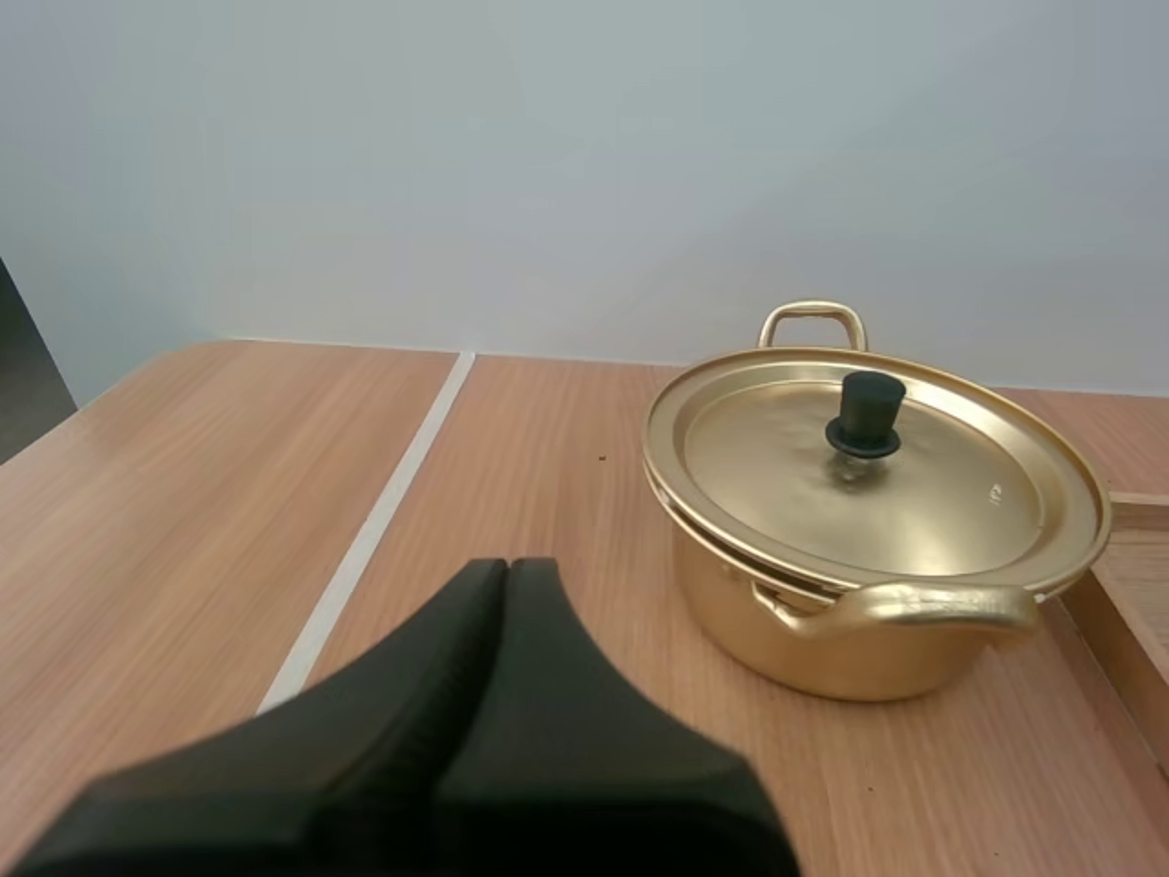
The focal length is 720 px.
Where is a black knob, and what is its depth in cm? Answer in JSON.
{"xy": [868, 412], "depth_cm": 26.5}
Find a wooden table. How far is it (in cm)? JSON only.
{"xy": [185, 530], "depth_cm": 35.2}
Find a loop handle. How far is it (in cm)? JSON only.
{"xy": [905, 609], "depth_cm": 19.1}
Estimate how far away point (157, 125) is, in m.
0.452
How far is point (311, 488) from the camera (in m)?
0.384
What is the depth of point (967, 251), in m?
0.436
